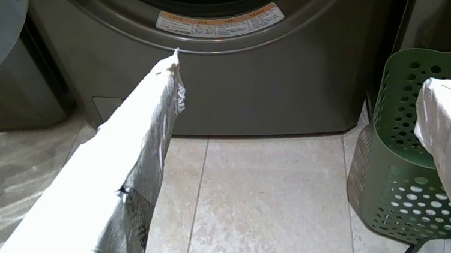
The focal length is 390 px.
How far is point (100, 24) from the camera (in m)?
0.728
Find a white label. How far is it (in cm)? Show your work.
Position in the image: (212, 28)
Edges: (156, 27), (284, 17)
Size in pixels = sqrt((284 - 156)^2 + (27 - 17)^2) = 128 px
True size ≈ 24.7 cm
Depth = focal length * true size / size in pixels = 390 * 24.7 / 128 = 75.3 cm
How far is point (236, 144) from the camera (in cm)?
98.6
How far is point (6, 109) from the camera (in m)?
0.937
